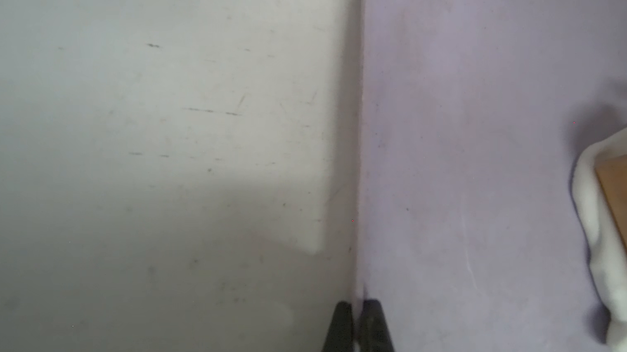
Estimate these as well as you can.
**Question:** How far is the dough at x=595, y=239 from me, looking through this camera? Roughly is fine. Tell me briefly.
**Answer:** 12 centimetres from the camera.

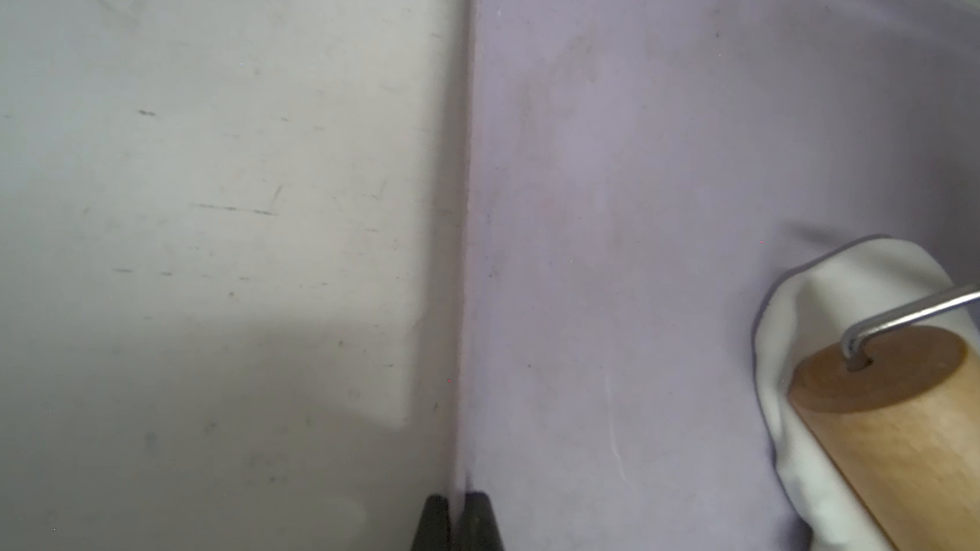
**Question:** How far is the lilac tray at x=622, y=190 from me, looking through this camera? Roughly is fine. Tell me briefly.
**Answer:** 12 centimetres from the camera.

